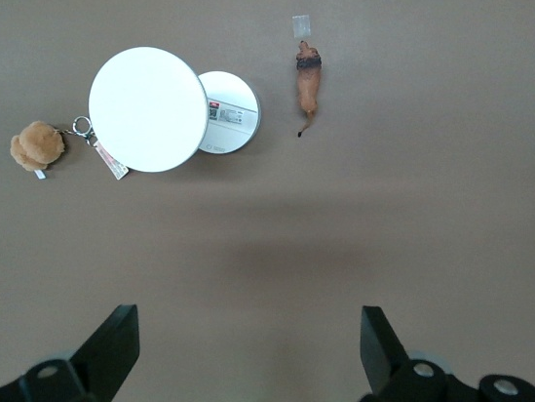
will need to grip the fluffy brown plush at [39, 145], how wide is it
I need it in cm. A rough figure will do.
7 cm.
